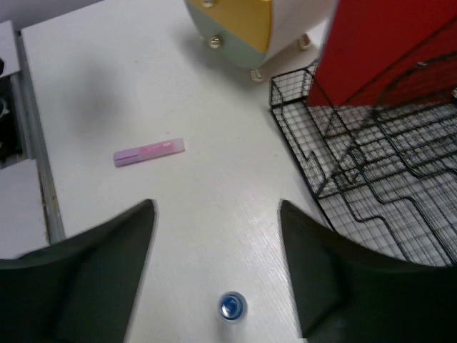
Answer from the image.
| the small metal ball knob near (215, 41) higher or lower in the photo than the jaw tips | higher |
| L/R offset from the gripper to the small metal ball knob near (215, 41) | 2.0 centimetres left |
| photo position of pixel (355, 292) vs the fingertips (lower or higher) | lower |
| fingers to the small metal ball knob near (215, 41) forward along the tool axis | 41.1 centimetres |
